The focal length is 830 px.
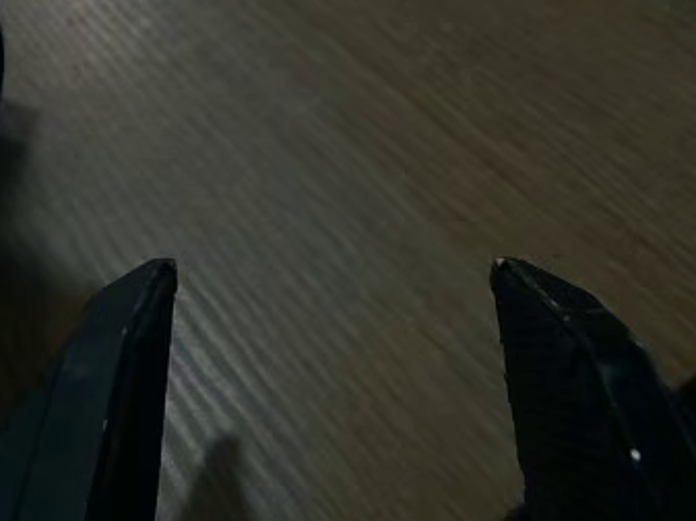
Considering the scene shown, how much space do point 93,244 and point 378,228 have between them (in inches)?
2.13

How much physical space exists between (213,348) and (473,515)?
4.9cm

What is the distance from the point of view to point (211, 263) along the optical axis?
0.150m

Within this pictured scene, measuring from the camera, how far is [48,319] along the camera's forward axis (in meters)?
0.143

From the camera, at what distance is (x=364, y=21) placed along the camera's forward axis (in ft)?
0.637

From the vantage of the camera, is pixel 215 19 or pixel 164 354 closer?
pixel 164 354

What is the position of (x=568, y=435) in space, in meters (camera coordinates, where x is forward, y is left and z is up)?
(0.088, -0.022, -0.018)

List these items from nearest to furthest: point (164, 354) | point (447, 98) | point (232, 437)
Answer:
point (164, 354)
point (232, 437)
point (447, 98)

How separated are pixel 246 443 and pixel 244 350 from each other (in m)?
0.017

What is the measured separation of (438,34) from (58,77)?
8.9cm

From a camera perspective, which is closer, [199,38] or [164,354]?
[164,354]

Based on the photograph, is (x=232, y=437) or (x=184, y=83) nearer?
(x=232, y=437)

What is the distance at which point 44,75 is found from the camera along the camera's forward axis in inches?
7.28

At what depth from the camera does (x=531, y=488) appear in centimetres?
9.6

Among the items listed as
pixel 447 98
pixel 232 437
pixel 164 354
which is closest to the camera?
pixel 164 354

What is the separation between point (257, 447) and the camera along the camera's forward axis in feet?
0.419

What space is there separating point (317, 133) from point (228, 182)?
0.022 m

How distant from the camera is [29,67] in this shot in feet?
0.613

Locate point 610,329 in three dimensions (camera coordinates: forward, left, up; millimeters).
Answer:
(86, -26, -7)

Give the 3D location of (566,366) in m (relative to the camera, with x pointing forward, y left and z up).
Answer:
(0.084, -0.021, -0.010)

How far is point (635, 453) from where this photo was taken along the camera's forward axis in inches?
3.12

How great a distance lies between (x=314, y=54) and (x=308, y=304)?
69mm

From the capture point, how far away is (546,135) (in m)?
0.169
